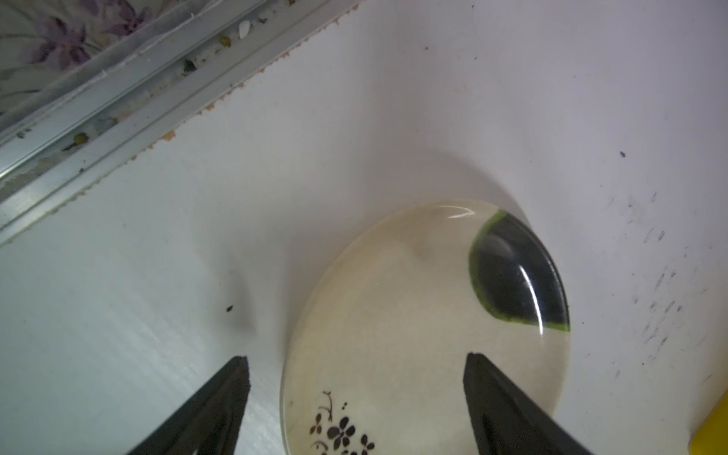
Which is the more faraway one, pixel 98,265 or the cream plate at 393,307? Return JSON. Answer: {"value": "cream plate at 393,307"}
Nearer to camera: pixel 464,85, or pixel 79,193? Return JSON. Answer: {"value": "pixel 79,193"}
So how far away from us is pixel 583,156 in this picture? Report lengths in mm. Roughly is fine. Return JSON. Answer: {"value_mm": 156}
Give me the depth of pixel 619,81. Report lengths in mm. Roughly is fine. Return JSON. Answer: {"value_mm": 161}
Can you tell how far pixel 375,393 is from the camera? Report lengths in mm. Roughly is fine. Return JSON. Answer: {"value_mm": 127}
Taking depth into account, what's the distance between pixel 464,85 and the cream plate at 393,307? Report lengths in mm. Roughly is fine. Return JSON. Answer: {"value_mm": 110}
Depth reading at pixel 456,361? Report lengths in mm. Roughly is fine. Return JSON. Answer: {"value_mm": 140}
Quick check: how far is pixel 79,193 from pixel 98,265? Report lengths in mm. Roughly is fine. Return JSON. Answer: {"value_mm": 25}
